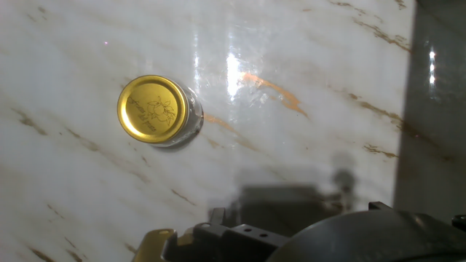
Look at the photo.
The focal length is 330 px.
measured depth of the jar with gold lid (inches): 13.3
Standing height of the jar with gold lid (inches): 3.6
